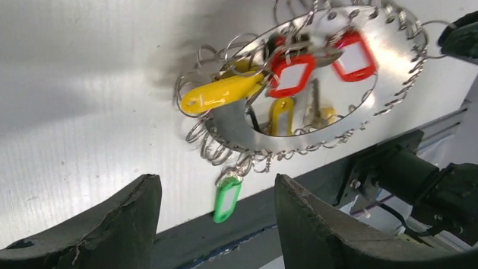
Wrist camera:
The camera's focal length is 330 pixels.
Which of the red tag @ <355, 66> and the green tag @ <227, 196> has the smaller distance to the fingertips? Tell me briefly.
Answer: Nearer: the red tag
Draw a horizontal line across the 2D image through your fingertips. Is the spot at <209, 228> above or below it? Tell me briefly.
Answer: In the 2D image, the spot at <209, 228> is below the fingertips.
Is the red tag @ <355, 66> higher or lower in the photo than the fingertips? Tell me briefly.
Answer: The red tag @ <355, 66> is higher in the photo.
